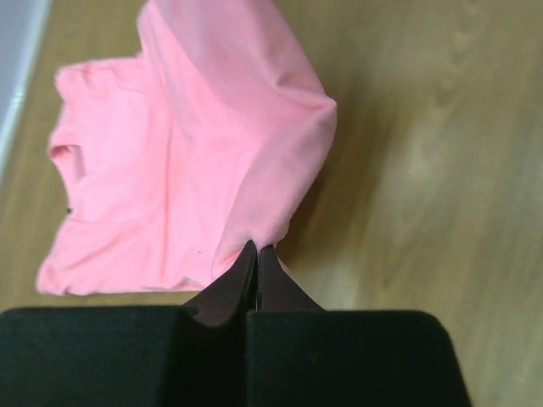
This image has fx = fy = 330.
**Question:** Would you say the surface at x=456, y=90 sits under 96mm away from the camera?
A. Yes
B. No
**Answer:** B

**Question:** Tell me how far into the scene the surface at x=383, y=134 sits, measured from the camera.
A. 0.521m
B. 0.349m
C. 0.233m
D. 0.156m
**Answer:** C

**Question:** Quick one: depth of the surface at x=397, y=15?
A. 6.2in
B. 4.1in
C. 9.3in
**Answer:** C

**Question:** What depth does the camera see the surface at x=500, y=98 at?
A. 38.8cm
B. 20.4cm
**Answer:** B

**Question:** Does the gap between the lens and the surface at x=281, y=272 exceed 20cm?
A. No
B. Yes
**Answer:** A

